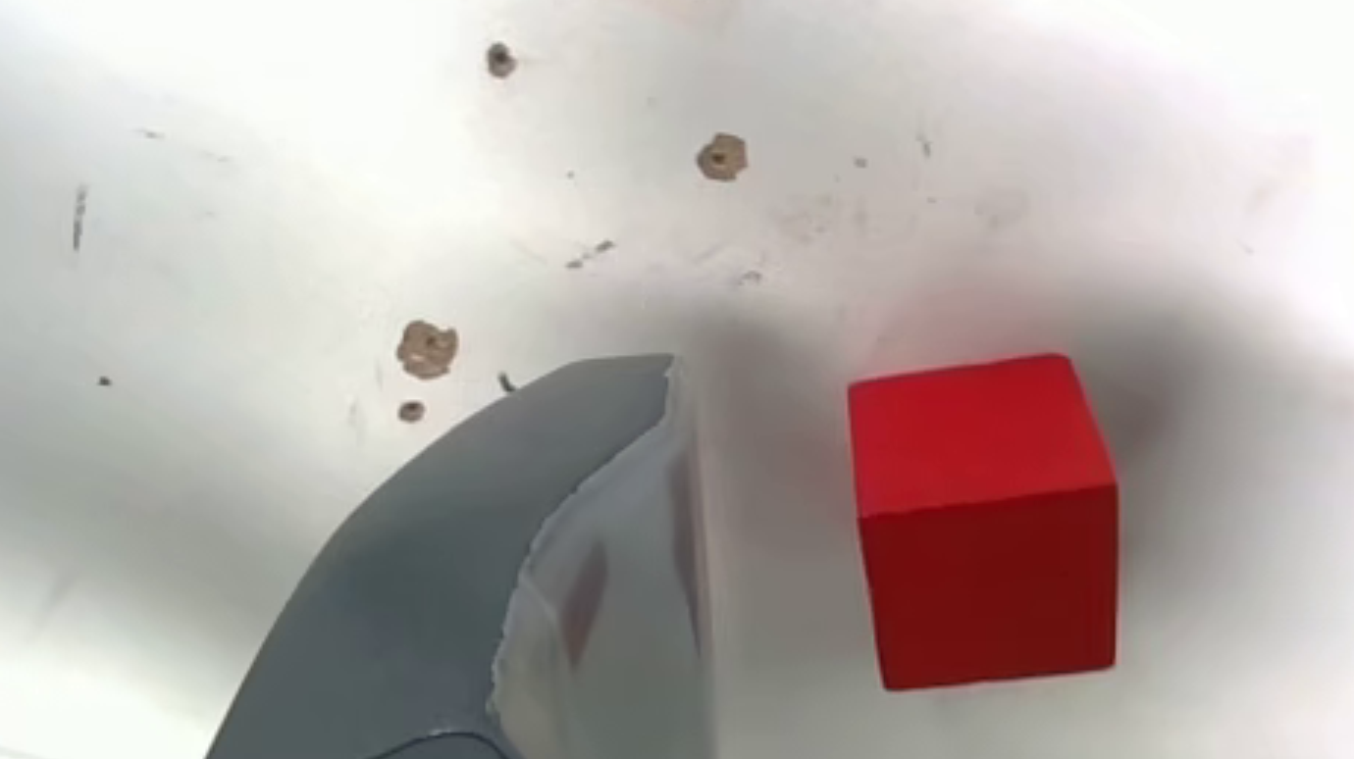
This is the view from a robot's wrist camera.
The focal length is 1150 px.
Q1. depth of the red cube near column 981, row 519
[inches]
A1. roughly 6.9 in

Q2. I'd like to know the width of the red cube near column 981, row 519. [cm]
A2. roughly 3.8 cm

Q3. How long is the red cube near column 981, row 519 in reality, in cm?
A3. roughly 5.5 cm

